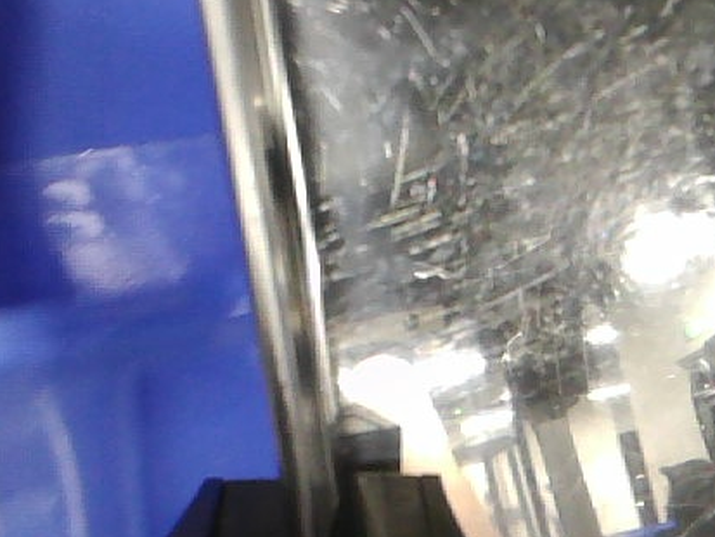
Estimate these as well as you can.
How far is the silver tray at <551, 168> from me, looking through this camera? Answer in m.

0.148

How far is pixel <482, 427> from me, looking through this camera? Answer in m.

0.149

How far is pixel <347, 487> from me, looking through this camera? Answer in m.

0.103

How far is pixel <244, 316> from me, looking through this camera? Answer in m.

0.208

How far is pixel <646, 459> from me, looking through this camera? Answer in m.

0.168

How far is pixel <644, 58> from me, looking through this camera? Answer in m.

0.150

